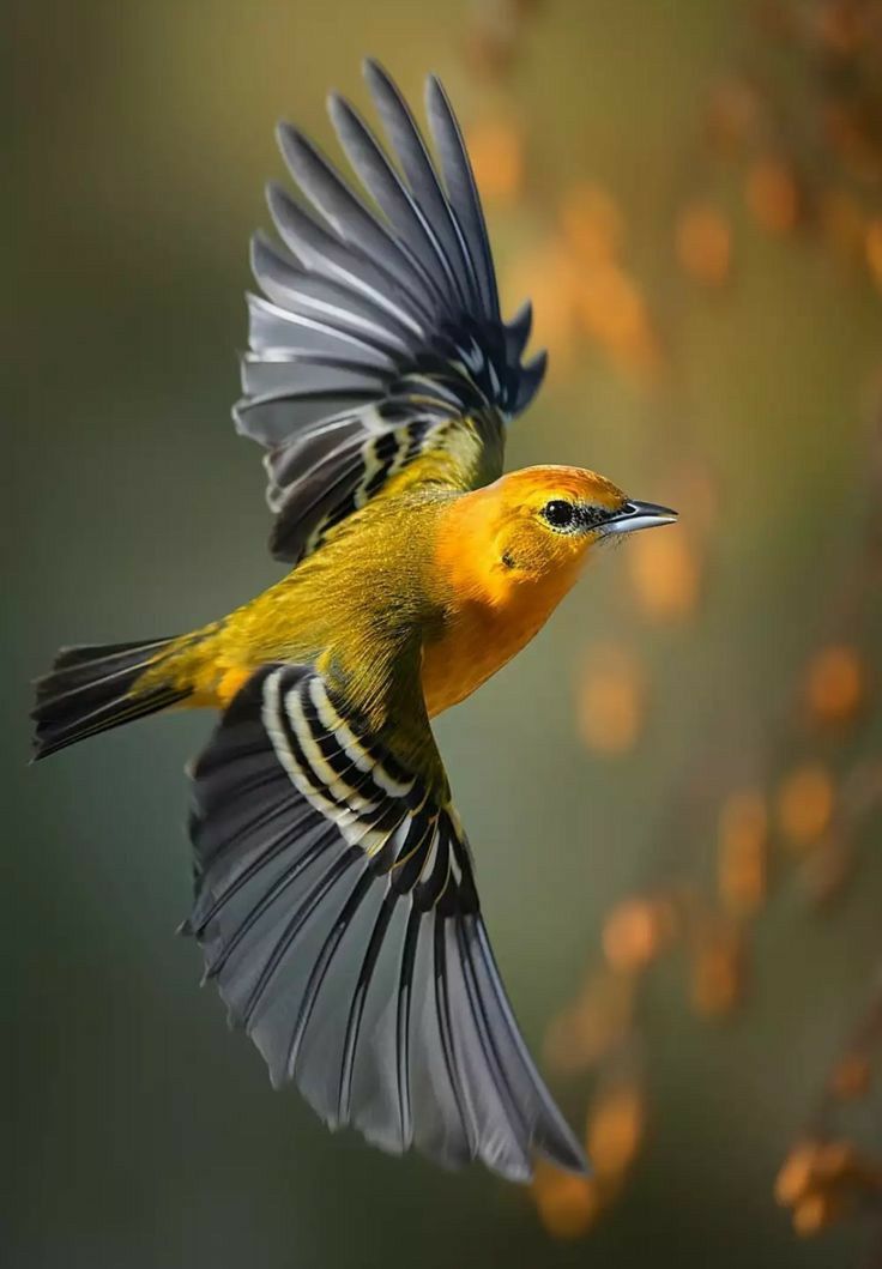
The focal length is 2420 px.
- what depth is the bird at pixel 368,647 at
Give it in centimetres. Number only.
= 42.3
